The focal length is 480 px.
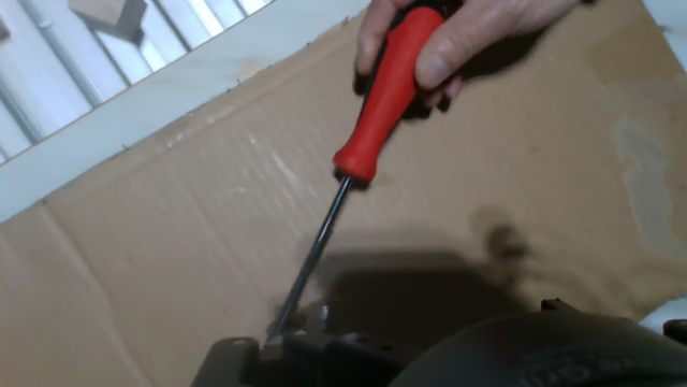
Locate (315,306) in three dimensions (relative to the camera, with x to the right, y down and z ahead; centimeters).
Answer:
(-2.4, 7.4, 32.4)

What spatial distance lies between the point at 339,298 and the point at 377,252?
0.04 meters

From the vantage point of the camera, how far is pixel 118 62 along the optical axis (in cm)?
32.3

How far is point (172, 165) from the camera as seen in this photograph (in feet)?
1.04

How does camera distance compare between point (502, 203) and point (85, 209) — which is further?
point (502, 203)

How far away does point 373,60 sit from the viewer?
0.940 feet

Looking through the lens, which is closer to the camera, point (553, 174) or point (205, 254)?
point (205, 254)

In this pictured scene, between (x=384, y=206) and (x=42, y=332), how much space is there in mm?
230

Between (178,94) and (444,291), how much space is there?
22.3 cm

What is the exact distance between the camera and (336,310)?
1.068 ft

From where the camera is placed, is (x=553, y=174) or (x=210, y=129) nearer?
(x=210, y=129)

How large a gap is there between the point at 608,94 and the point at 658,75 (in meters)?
0.04

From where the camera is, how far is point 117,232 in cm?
31.1

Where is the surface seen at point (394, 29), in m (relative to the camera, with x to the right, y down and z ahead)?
(0.025, -0.095, 0.279)

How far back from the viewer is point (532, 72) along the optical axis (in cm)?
34.5

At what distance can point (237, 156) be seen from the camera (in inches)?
12.66

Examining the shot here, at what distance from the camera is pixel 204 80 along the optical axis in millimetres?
324

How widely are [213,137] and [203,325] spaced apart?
123mm

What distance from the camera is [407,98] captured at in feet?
0.91

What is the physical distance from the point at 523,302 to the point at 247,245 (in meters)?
0.19

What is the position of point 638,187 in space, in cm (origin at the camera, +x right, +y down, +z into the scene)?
(20.8, -0.6, 35.3)
